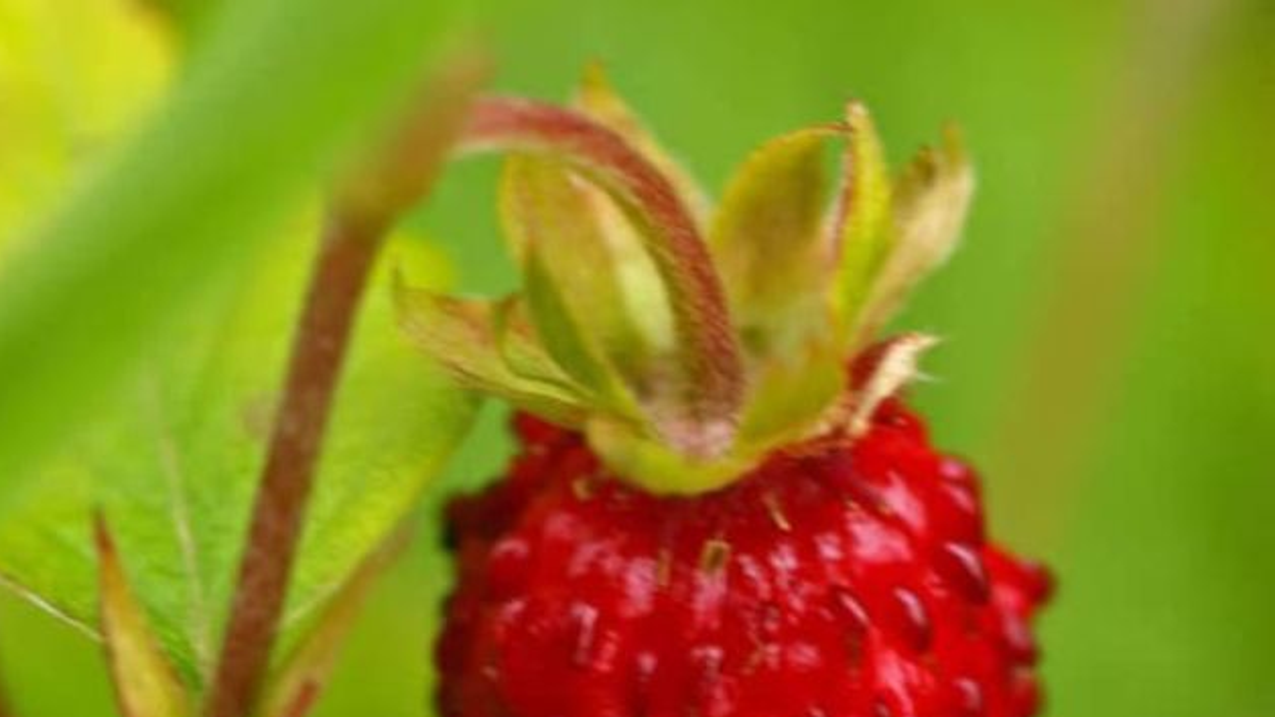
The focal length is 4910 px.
### Guess how far the strawberry calyx located at 697,285 is from the lens.
A: 1.9 inches
B: 3.7 inches
C: 1.0 inches
B: 3.7 inches

### If I'm looking through this camera, how far away is the wild strawberry located at 723,557?
A: 2.2 inches
B: 4.0 inches
C: 1.2 inches
D: 0.7 inches
B: 4.0 inches

### Can you tell if the brown stem located at 311,417 is more than 6.7 inches away from the camera?
A: No
B: Yes
A: No

### How far into the scene is the green leaf located at 226,447, counting from the camera?
A: 4.0 inches
B: 2.3 inches
A: 4.0 inches

### depth from camera for pixel 309,372
A: 5.0 inches
B: 1.8 inches
C: 3.5 inches
D: 2.5 inches
C: 3.5 inches

### Tell me the distance from the camera to pixel 169,153.
A: 1.4 inches
B: 4.9 inches
C: 3.2 inches
D: 2.1 inches
C: 3.2 inches

### What's the length of the vector from the strawberry calyx located at 697,285 to the brown stem located at 311,417 in inches?
0.3 inches

### please estimate depth for pixel 197,167
A: 4.8 inches
B: 3.2 inches
C: 7.3 inches
B: 3.2 inches

